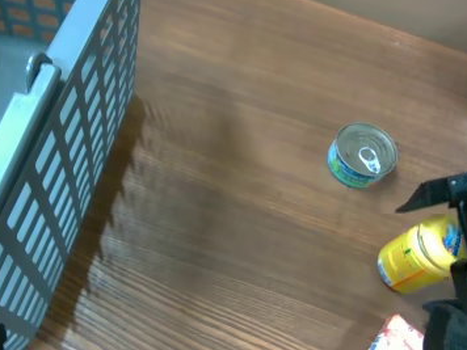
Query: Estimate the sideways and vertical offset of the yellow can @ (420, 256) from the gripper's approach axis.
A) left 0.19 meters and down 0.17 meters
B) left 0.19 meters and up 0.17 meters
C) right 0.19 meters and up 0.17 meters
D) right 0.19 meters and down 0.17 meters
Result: D
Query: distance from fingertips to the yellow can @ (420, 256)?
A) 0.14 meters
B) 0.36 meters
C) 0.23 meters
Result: B
